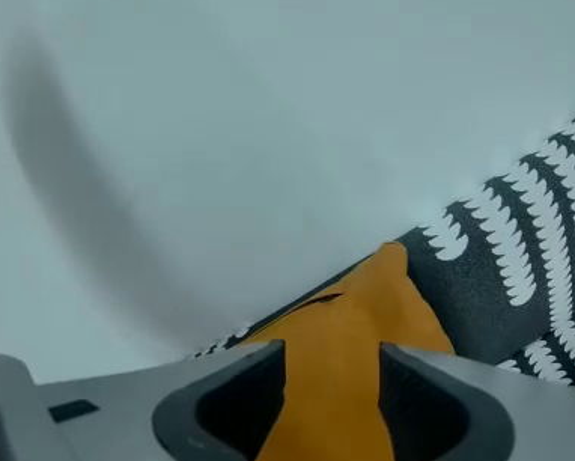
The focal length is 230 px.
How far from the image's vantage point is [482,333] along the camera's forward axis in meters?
0.241

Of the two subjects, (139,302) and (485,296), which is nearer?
(485,296)

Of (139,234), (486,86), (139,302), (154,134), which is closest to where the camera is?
(486,86)

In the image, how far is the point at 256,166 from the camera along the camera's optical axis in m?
0.286

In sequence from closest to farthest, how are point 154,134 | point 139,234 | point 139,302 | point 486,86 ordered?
point 486,86 → point 154,134 → point 139,234 → point 139,302

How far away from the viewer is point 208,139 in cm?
27.7

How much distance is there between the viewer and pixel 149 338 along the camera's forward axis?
517mm

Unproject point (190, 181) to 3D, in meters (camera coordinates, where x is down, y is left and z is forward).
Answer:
(-0.066, 0.135, 0.308)

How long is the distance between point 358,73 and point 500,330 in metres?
0.408

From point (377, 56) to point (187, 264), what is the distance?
403mm

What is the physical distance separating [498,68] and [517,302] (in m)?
0.320

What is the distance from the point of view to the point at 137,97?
259 mm

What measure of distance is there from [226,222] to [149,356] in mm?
519

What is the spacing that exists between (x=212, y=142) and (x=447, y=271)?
13.39 inches

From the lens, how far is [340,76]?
219mm

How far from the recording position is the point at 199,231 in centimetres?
34.5

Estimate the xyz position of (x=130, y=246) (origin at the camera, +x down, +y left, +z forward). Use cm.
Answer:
(2.7, 28.5, 38.5)

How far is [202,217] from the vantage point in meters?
0.333

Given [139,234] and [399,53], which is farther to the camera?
[139,234]

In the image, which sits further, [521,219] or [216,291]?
[216,291]

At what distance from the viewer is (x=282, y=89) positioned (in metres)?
0.237

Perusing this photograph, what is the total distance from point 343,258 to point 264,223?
0.127 meters

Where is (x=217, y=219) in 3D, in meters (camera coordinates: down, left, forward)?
(-0.016, 0.102, 0.331)
